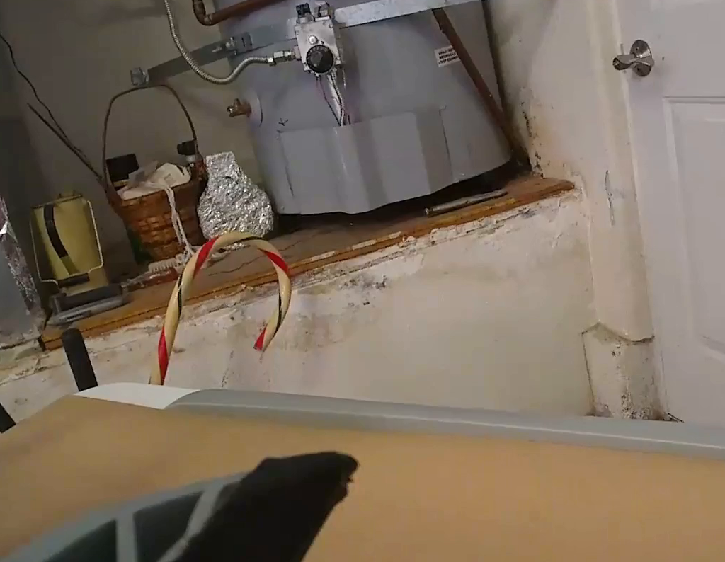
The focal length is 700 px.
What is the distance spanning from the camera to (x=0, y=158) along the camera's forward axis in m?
1.476

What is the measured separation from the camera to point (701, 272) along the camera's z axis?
1258 mm

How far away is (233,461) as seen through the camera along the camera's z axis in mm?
380

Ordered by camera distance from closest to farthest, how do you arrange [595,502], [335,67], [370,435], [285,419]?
1. [595,502]
2. [370,435]
3. [285,419]
4. [335,67]

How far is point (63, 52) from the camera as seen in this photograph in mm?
1829

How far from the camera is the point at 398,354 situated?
147.9 cm

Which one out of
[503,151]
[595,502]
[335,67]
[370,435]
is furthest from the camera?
[503,151]

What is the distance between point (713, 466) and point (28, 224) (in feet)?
5.009

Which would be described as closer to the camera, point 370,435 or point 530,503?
point 530,503

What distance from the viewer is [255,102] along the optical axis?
5.278ft

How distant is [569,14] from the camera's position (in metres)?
1.395

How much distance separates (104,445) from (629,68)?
1.175 m

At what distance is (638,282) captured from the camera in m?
1.478

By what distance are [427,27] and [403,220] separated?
1.377 ft

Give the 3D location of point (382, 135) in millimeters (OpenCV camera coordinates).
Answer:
(31, -311, 1487)

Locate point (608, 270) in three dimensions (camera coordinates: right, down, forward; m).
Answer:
(0.558, -0.029, 1.541)

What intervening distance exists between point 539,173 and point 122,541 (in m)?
1.737

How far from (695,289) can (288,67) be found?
3.187 feet

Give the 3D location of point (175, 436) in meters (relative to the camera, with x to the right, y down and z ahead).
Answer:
(-0.111, 0.090, 0.425)

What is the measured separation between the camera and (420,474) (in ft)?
1.068

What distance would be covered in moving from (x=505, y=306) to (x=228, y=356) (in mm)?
600

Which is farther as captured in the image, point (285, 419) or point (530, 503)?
point (285, 419)

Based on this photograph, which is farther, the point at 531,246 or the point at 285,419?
the point at 531,246
